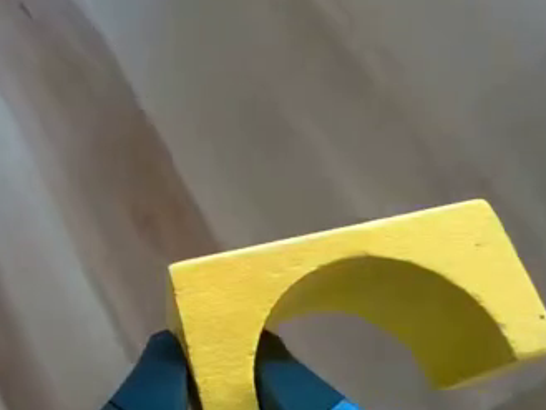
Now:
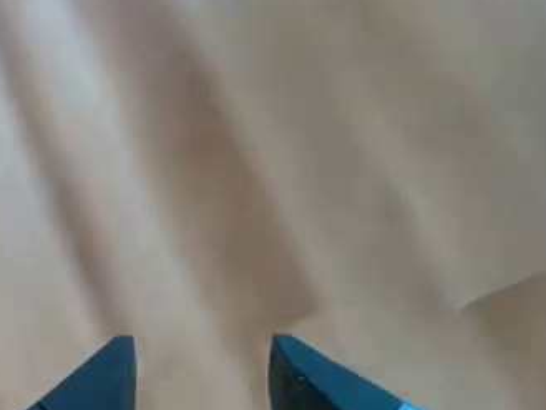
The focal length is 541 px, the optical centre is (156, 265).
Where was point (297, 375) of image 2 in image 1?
on the gripper
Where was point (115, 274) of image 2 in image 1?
[46, 391]
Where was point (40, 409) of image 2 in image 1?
on the gripper
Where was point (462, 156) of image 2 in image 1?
hidden
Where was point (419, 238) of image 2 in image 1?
hidden
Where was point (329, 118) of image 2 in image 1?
[300, 186]
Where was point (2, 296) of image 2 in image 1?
out of view
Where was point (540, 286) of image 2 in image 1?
out of view
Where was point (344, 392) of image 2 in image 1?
on the gripper
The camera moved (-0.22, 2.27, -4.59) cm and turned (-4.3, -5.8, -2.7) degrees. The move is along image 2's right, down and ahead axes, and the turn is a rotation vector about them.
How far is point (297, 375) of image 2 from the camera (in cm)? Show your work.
In image 1: it moves with the camera, so can't triangulate
Depth ≈ 8.8 cm
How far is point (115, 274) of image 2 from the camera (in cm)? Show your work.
In image 1: (46, 391)
Lens distortion: small
Corrected for the turn = (46, 391) rotated by (4.3, 5.8, 2.7) degrees = (99, 343)
Shift in y = 343 − 274 = 69 px
Pixels from centre = 343 − 265 = 78 px
Depth = (focal length × move down − pixels from centre × move ahead) ÷ shift = (541 × 2.27 − 78 × (-4.59)) ÷ 69 = (1228.07 − (-358.02)) ÷ 69 = 1586.09 ÷ 69 = 23.0 cm
